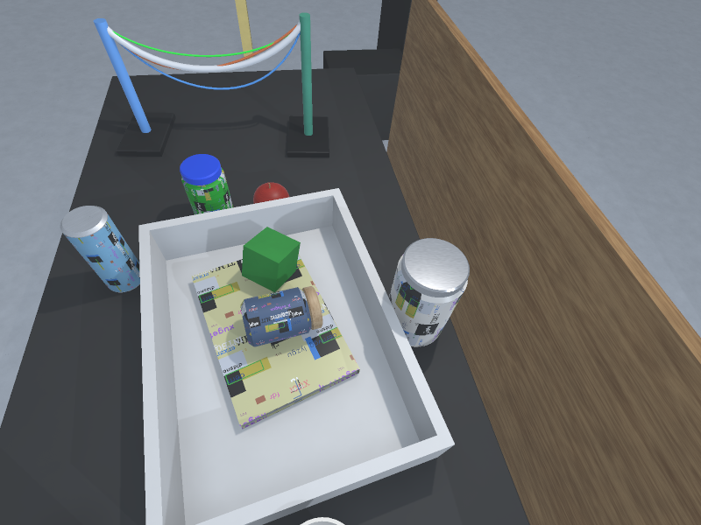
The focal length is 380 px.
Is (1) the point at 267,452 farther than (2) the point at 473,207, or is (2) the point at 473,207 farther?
(2) the point at 473,207

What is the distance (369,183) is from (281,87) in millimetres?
383

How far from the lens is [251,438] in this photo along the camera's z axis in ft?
1.50

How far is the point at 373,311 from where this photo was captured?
0.53 metres

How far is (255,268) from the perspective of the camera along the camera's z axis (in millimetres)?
530

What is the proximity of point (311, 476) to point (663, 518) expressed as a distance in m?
0.38

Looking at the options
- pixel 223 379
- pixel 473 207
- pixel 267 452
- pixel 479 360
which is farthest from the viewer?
pixel 479 360

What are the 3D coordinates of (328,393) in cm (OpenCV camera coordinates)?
(-2.9, 16.9, 49.3)

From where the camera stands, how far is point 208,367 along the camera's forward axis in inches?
19.84

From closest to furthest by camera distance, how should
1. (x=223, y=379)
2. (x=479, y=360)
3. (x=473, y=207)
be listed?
1. (x=223, y=379)
2. (x=473, y=207)
3. (x=479, y=360)

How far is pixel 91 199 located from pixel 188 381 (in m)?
0.40

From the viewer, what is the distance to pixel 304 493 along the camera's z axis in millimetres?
365

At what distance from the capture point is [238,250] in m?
0.62

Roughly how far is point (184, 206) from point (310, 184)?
22.9 centimetres

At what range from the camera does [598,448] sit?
48.9cm

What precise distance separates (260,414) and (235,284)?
0.19 m

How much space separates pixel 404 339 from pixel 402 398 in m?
0.09

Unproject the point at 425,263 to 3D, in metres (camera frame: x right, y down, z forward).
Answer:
(0.087, 0.002, 0.446)

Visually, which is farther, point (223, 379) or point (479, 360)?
point (479, 360)

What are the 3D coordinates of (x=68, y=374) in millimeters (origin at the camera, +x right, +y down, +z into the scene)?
(-361, 143, 491)

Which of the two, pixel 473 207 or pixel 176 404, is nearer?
pixel 176 404

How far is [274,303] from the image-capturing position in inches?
18.75

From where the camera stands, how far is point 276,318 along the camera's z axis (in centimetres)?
46.9
